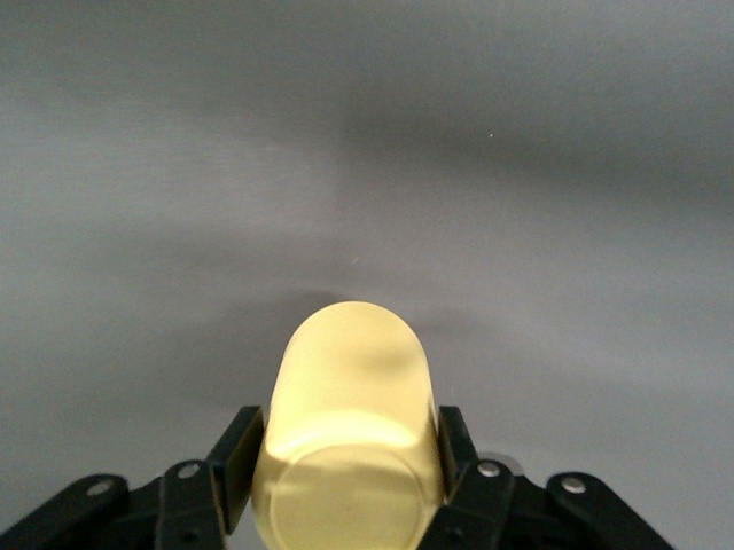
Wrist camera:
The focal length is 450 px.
Looking at this photo, what's the depth of the yellow cup? Answer in a sentence.
Answer:
The range from the camera to the yellow cup is 12.2 cm.
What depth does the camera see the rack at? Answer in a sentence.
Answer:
I can't find the rack in this picture.
